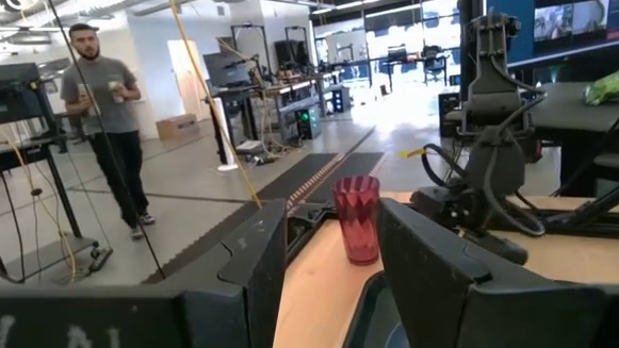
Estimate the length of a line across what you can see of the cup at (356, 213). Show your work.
Actual size ≈ 17.2 cm
Edge pixels: (356, 177), (356, 264)
Apparent size = 264 - 177 = 87 px
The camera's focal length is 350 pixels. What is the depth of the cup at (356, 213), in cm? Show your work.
Distance from the camera = focal length * actual size / apparent size = 350 * 17.2 / 87 = 69.2 cm
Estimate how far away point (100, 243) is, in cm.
276.5
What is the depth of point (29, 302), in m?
0.04
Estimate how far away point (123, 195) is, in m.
2.72
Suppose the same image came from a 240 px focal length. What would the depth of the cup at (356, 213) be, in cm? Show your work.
Distance from the camera = focal length * actual size / apparent size = 240 * 17.2 / 87 = 47.4 cm
